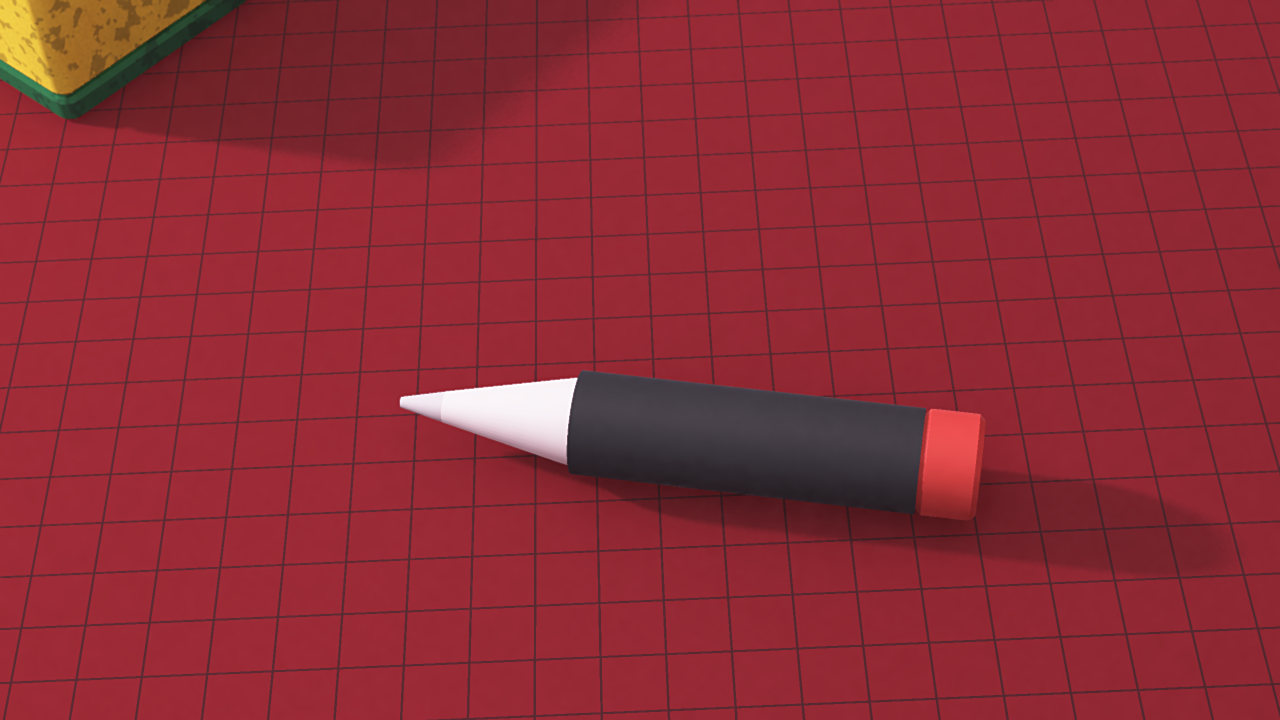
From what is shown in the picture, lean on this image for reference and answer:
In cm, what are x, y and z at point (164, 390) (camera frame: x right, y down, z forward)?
(-8.9, 0.6, 41.2)

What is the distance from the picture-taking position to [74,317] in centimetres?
42.5

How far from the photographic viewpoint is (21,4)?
1.445 ft

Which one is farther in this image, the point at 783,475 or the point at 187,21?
the point at 187,21

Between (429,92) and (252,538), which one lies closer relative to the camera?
(252,538)

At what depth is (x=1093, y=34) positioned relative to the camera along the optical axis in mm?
470

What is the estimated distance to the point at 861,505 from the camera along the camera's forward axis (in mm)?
380

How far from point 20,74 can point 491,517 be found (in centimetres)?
15.6

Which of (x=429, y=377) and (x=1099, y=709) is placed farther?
(x=429, y=377)

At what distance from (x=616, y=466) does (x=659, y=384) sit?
1.6 cm

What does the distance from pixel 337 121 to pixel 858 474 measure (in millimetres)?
149

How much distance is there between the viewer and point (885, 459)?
374 millimetres

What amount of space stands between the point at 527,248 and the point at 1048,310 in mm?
102

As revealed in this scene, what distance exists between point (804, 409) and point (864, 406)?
0.01 m

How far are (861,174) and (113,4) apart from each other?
158 millimetres

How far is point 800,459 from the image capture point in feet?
1.23

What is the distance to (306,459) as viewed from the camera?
0.40m

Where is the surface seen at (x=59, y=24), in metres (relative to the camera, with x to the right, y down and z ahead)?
(-0.118, -0.068, 0.445)

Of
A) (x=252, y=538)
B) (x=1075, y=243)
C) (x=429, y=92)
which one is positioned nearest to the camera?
(x=252, y=538)

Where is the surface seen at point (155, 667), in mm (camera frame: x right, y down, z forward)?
(-82, 52, 370)

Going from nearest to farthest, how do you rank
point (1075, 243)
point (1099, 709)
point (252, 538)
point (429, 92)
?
point (1099, 709) < point (252, 538) < point (1075, 243) < point (429, 92)

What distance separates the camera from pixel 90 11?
45.0 centimetres

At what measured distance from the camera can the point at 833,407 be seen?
1.244 feet
